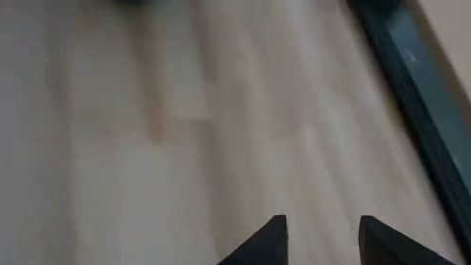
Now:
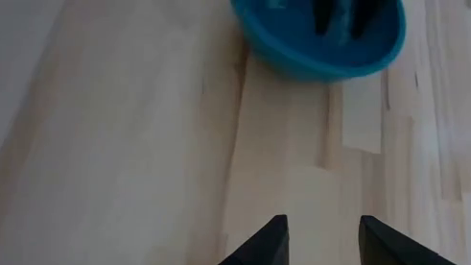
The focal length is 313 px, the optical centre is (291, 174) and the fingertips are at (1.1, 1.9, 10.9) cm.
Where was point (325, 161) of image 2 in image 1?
[159, 133]
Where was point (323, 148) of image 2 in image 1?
[153, 117]
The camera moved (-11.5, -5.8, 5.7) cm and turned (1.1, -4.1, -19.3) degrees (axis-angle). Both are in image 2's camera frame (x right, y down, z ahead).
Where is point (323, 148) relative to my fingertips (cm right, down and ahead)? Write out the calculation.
In image 1: (153, 117)
Lens distortion: small
With the camera's turn undone = (153, 117) rotated by (-1.1, 4.1, 19.3) degrees = (204, 87)
Shift in x = 204 - 323 = -119 px
Pixels from centre = 204 - 291 = -87 px
Depth = (focal length * move right - pixels from centre * move ahead) / shift = (313 * (-11.5) - (-87) * 5.7) / (-119) = (-3599.5 - (-495.9)) / (-119) = -3103.6 / (-119) = 26.1 cm
Right of the camera = (x - centre x) * depth / focal length = (323 - 291) * 26.1 / 313 = 2.7 cm
Down from the camera = (y - centre y) * depth / focal length = (148 - 174) * 26.1 / 313 = -2.2 cm
From the fingertips = (right, down, depth) - fingertips = (2.7, -2.2, 26.1) - (1.1, 1.9, 10.9) = (1.6, -4.1, 15.2) cm
Between the fingers? no
